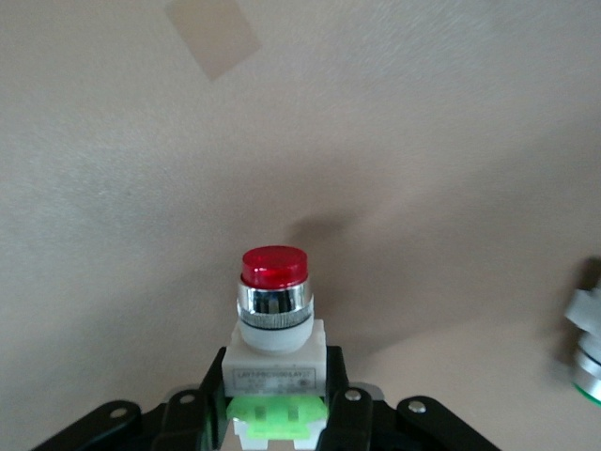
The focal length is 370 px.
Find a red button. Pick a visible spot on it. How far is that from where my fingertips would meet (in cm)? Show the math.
Where the fingertips would meet: pixel (280, 367), depth ~ 16.4 cm
Red button: pixel (269, 267), depth ~ 12.8 cm
Forward = object depth - fingertip depth = 12.8 - 16.4 = -3.6 cm
Right of the fingertips ~ -0.1 cm
Down from the fingertips ~ -4.9 cm
Straight-line distance = sqrt(forward**2 + right**2 + down**2) = sqrt((-3.6)**2 + (-0.1)**2 + (-4.9)**2) = 6.1 cm
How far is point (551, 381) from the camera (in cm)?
17.5
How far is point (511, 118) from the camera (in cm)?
13.9
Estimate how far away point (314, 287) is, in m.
0.161
